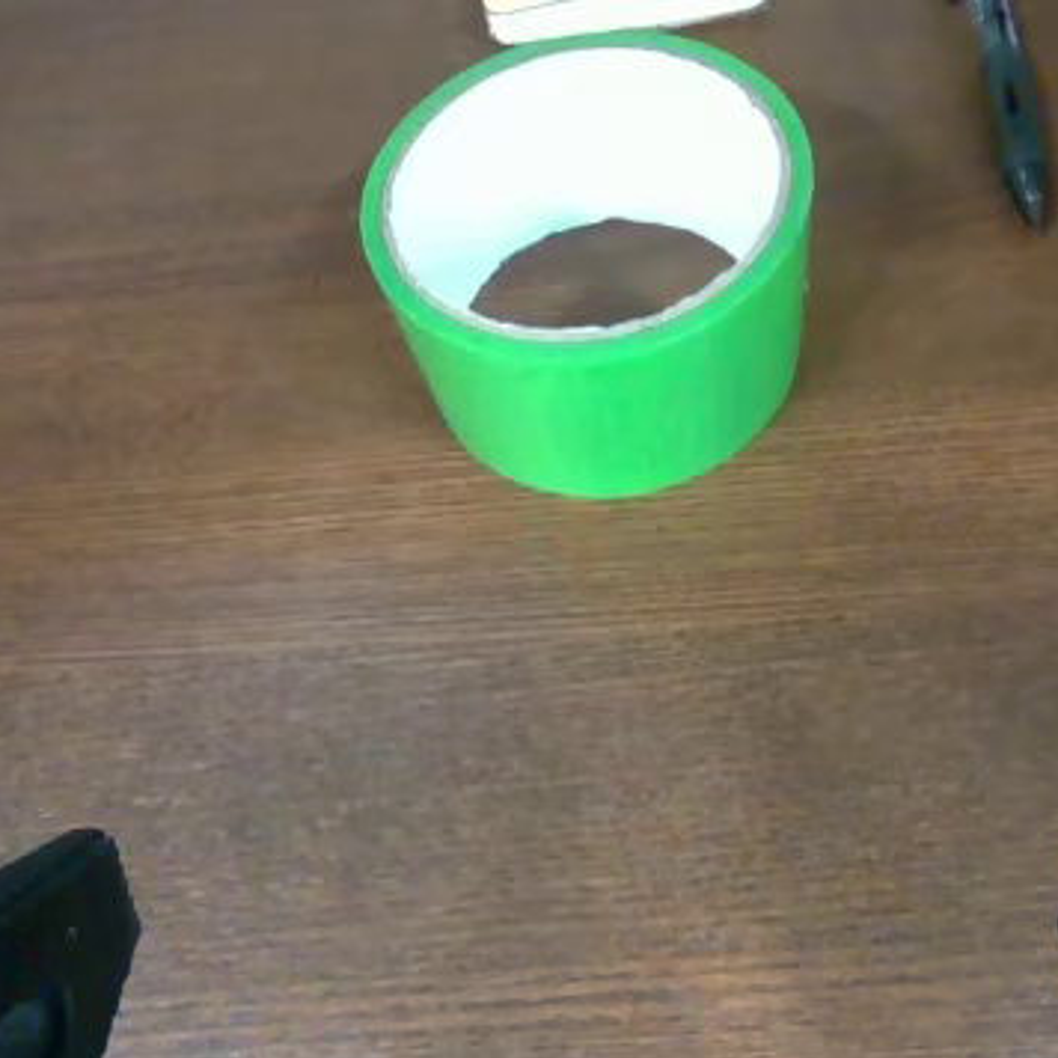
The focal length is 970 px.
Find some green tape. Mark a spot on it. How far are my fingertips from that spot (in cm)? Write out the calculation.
Where the fingertips would meet: pixel (602, 879), depth ~ 9.5 cm
Green tape: pixel (586, 132), depth ~ 22.4 cm
Ahead = object depth - fingertip depth = 22.4 - 9.5 = 12.9 cm
Right of the fingertips ~ -0.5 cm
Down from the fingertips ~ -12.8 cm
Total distance = sqrt(ahead**2 + right**2 + down**2) = sqrt(12.9**2 + (-0.5)**2 + (-12.8)**2) = 18.2 cm
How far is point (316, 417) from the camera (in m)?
0.23
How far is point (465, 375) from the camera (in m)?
0.18
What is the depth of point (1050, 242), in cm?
23.0
